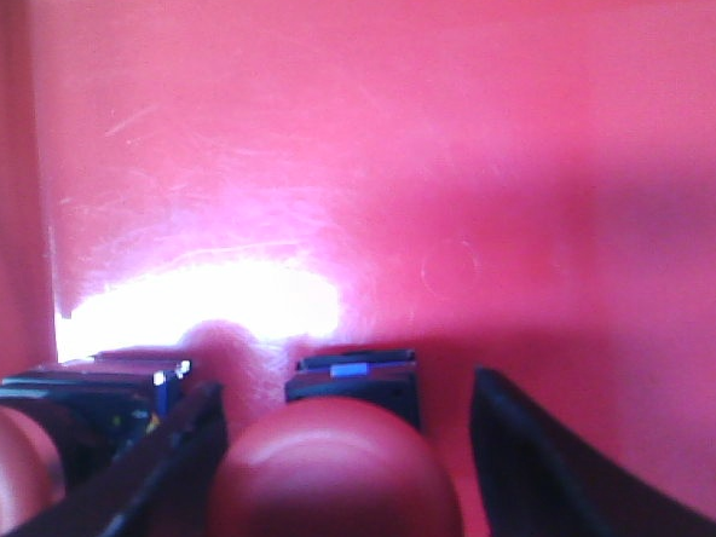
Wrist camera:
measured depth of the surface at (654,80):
16.1 cm
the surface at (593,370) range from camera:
15.8 cm
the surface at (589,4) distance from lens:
16.3 cm
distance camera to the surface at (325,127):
16.6 cm
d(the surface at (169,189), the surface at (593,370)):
12.5 cm
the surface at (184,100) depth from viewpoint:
16.9 cm
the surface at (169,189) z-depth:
16.9 cm
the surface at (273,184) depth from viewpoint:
16.7 cm
